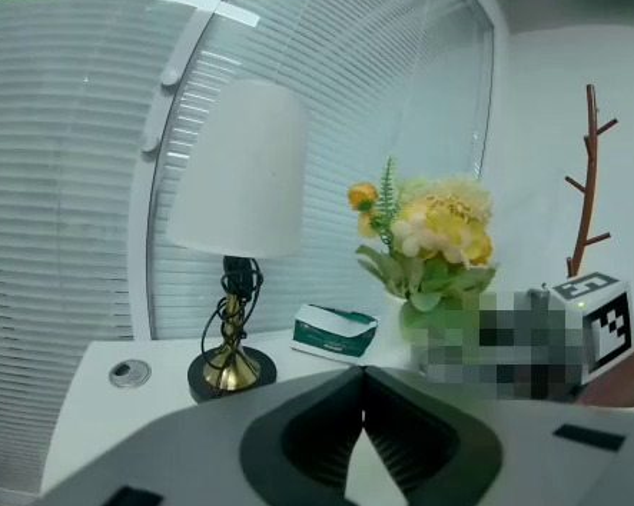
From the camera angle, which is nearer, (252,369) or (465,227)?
(465,227)

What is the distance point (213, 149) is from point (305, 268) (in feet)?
1.063

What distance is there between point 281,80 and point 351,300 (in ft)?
1.715

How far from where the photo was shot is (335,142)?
43.7 centimetres

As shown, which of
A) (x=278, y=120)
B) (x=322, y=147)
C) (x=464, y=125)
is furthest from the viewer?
(x=464, y=125)

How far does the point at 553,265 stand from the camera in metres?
0.520

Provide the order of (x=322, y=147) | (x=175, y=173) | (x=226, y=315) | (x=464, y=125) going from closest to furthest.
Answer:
1. (x=226, y=315)
2. (x=175, y=173)
3. (x=322, y=147)
4. (x=464, y=125)

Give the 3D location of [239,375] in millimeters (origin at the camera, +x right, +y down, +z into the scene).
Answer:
(-106, 159, 262)

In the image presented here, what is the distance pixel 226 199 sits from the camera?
0.183m

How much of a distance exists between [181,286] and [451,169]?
2.771ft

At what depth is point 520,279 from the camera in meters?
0.615

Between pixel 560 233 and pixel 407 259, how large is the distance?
891 millimetres

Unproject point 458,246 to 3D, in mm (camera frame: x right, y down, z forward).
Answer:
(107, -5, 142)

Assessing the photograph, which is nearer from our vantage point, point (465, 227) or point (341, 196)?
point (465, 227)

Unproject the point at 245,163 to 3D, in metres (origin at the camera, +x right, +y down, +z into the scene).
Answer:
(-0.064, -0.078, 0.183)

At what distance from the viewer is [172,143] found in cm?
31.3

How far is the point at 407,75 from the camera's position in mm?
471

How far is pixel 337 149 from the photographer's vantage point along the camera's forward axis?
0.443 metres

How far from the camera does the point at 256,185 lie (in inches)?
7.47

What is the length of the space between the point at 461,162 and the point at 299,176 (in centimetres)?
75.4

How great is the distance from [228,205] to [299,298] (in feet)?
1.082

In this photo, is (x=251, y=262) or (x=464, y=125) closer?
(x=251, y=262)

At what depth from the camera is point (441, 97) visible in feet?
1.793
